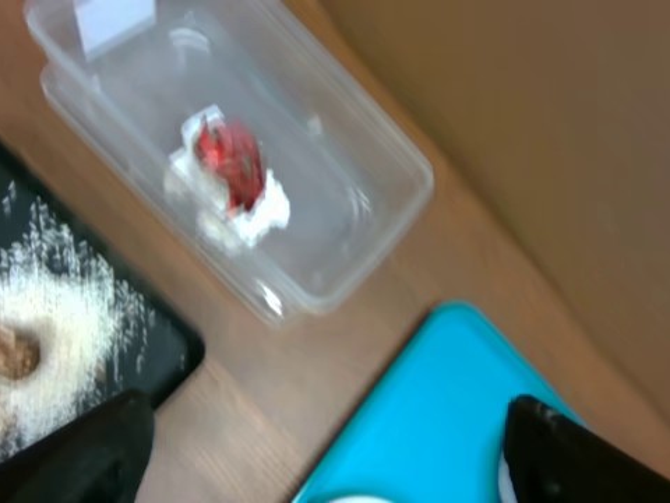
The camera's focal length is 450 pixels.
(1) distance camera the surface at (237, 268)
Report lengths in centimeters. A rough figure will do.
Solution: 43 cm
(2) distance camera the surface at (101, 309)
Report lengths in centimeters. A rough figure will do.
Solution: 38 cm
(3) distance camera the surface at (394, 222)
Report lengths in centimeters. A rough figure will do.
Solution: 42 cm
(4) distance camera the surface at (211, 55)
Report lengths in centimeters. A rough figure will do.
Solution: 48 cm
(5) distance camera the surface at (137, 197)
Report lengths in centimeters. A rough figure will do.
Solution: 42 cm
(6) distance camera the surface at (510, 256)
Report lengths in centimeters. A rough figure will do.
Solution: 58 cm
